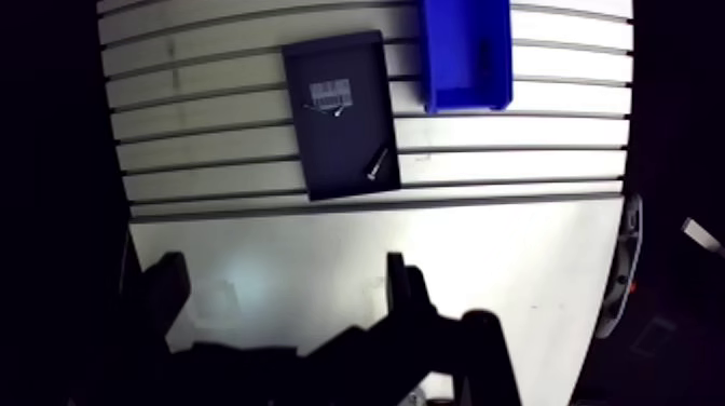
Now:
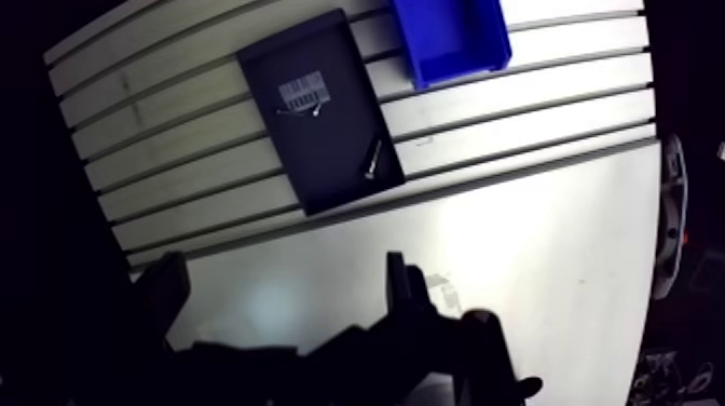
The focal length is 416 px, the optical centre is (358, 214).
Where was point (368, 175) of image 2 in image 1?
[370, 176]
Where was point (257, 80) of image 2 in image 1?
[294, 74]
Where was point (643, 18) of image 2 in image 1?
[629, 90]
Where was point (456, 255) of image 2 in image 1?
[431, 261]
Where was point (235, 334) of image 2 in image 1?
[217, 298]
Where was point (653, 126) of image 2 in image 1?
[620, 183]
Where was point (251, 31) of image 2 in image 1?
[298, 31]
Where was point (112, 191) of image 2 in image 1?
[132, 143]
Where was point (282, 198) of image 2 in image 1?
[291, 181]
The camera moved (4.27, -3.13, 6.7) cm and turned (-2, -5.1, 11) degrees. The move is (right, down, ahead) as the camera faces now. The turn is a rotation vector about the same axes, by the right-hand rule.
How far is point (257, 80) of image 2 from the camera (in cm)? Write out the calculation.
In image 1: (294, 74)
Lens distortion: too large to triangulate
Estimated depth ≈ 44.5 cm
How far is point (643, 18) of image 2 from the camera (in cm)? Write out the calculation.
In image 1: (629, 90)
Lens distortion: too large to triangulate
Estimated depth ≈ 40.1 cm
